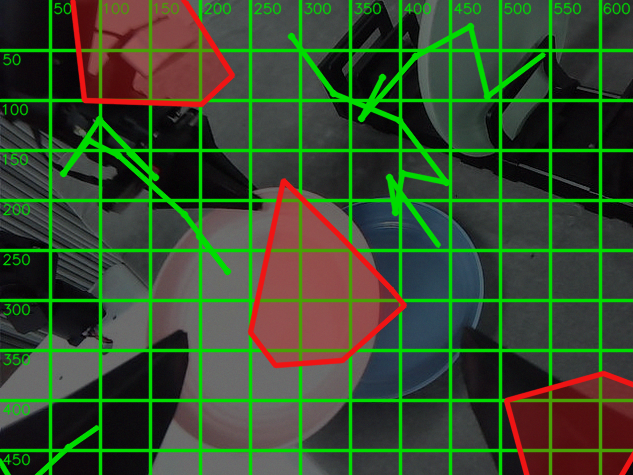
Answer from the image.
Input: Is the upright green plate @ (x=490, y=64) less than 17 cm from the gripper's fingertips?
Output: No
